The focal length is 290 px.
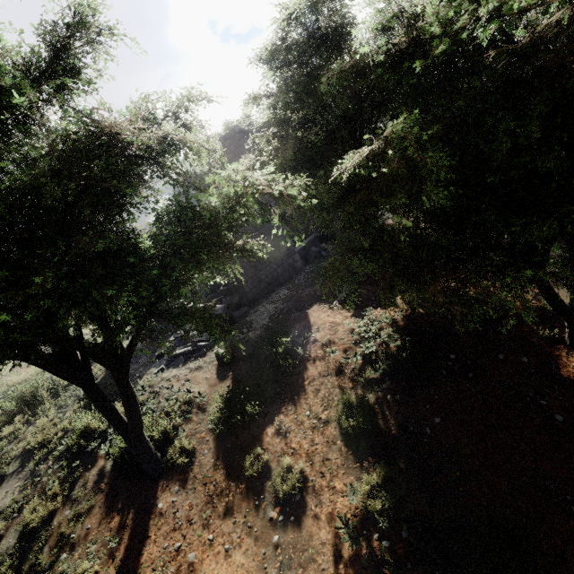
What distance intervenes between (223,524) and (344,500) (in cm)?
242

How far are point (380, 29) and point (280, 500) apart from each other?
772 centimetres

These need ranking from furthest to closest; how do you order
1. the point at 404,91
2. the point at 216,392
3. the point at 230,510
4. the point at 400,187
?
the point at 216,392, the point at 230,510, the point at 404,91, the point at 400,187

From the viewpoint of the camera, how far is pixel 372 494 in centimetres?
534

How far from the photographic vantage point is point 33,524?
257 inches

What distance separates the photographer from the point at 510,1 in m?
2.43

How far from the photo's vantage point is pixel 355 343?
826 cm

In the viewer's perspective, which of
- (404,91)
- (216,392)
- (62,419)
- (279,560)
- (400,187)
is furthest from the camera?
(62,419)

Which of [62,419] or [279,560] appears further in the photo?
[62,419]

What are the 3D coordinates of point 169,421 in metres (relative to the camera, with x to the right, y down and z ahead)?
(-3.16, 3.59, 7.69)

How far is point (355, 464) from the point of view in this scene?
5844 millimetres

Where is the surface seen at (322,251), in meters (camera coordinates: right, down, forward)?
(2.20, -2.20, 17.84)

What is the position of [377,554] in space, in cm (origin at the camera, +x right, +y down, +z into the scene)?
(143, 426, 456)

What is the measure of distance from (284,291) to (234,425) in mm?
6598

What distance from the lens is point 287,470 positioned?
606cm

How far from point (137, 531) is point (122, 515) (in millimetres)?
593

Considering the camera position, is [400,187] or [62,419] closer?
[400,187]

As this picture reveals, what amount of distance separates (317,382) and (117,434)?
5.42 metres

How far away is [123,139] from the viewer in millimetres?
3723

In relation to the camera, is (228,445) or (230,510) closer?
(230,510)

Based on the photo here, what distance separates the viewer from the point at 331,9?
581 centimetres

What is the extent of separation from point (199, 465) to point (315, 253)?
43.9 feet

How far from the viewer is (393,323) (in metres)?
8.18
